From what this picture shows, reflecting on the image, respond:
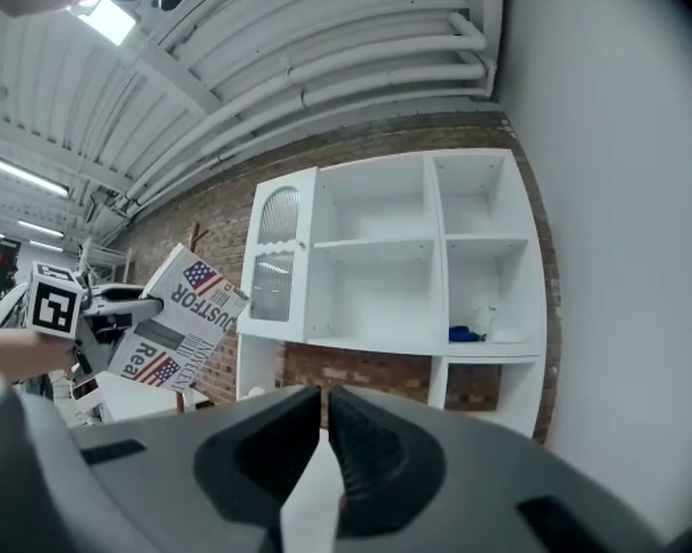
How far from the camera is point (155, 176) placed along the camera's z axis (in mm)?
1549

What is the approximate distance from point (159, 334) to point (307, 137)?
149.9 centimetres

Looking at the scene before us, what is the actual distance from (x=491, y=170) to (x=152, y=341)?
3.484 ft

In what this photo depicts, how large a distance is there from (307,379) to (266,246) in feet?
2.16

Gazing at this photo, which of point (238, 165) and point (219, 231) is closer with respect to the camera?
point (219, 231)

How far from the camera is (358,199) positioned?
0.91m

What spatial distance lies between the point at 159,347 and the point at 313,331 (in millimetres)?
471

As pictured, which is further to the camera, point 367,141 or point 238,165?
point 238,165

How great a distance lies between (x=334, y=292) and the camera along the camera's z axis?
2.817ft

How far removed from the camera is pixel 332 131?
120.3 centimetres

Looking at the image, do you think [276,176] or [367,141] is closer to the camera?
[367,141]

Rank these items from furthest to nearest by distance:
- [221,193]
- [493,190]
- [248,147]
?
1. [221,193]
2. [248,147]
3. [493,190]

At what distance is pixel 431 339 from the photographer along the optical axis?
58.1 centimetres

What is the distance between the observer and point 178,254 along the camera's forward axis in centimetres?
24.2

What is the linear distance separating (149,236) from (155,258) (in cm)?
50.9

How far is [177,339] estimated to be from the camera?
26.2 cm

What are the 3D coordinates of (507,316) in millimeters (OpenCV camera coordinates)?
(526, 118, 553)

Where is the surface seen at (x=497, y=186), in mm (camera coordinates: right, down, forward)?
(575, -342, 642)

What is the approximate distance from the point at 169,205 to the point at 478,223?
289.3 centimetres

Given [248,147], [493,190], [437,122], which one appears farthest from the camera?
[248,147]

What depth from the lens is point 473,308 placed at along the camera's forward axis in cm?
68.6

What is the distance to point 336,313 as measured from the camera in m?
0.84

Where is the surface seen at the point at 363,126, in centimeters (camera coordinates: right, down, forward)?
(13.4, -97.1, 113.4)
